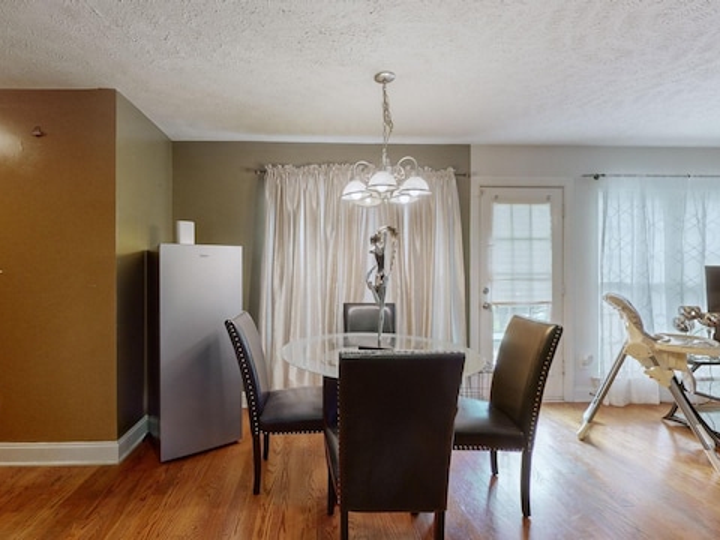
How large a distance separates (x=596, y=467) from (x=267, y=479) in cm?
201

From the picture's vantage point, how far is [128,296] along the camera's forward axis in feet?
8.15

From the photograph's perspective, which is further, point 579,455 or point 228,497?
point 579,455

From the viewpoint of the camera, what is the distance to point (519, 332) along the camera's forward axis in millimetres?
2242

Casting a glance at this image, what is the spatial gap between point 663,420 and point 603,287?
1127 mm

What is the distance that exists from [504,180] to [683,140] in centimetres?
147

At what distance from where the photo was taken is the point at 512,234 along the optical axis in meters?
3.72

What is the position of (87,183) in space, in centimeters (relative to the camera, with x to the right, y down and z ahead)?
(-166, -52, 229)

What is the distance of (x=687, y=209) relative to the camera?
12.5 ft

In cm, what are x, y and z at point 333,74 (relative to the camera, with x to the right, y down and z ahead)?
(-16, -109, 222)

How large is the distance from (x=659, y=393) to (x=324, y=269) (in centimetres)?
315

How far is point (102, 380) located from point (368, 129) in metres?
2.57

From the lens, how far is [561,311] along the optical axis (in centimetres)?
378

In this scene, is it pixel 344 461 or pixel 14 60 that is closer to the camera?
pixel 344 461

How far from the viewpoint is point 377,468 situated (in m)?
1.53

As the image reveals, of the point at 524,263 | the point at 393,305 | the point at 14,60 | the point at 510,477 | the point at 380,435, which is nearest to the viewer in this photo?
the point at 380,435

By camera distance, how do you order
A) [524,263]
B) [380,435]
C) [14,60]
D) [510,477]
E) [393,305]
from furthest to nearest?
[524,263]
[393,305]
[510,477]
[14,60]
[380,435]

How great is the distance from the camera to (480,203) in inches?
145

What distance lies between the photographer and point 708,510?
221 cm

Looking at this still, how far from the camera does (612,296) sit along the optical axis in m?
2.92

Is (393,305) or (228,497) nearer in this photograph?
(228,497)

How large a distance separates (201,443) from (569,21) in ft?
9.93

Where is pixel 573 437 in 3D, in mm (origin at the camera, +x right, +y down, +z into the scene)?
(1518, 1205, 3039)
